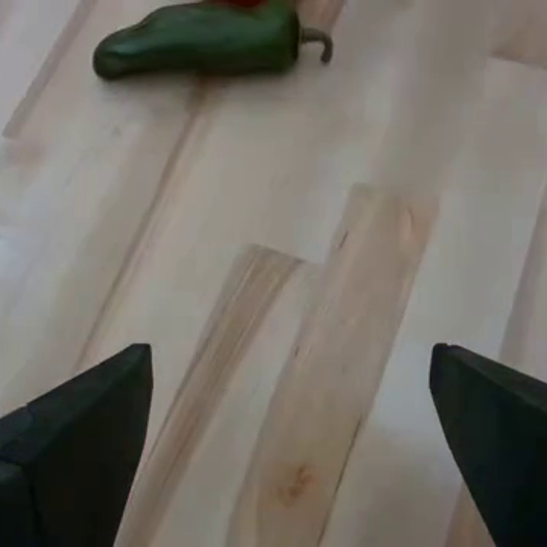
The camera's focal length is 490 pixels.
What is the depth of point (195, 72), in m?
0.295
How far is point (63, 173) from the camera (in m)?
0.291
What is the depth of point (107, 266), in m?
0.266
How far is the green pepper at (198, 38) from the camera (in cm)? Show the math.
Actual span: about 13.0 cm
Edges: (101, 41), (326, 35)
Span in pixels = sqrt((326 - 101)^2 + (41 - 35)^2) = 225 px
Depth = focal length * actual span / span in pixels = 490 * 13.0 / 225 = 28.3 cm
